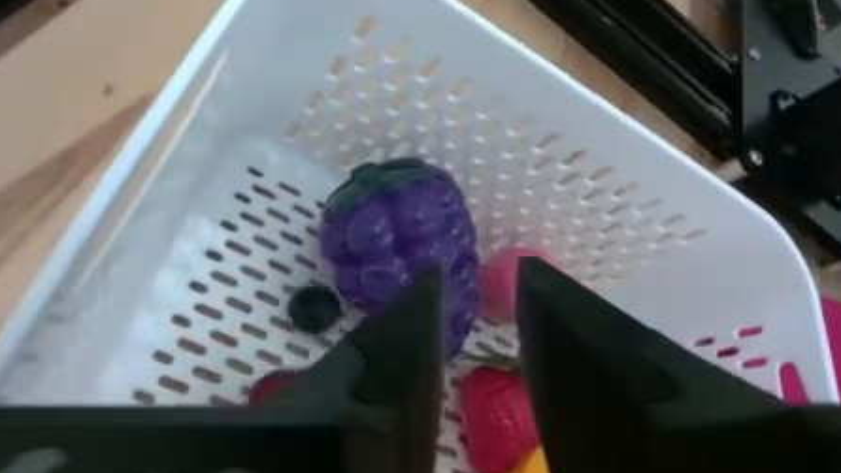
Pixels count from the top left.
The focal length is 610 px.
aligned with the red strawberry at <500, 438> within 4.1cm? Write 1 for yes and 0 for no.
0
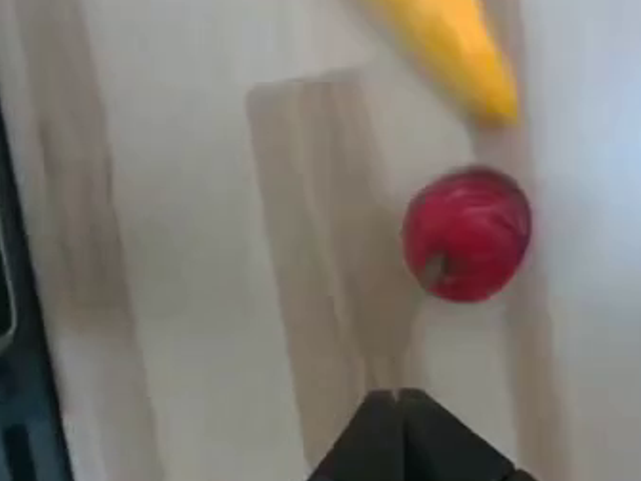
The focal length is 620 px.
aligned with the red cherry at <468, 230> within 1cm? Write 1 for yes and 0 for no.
0
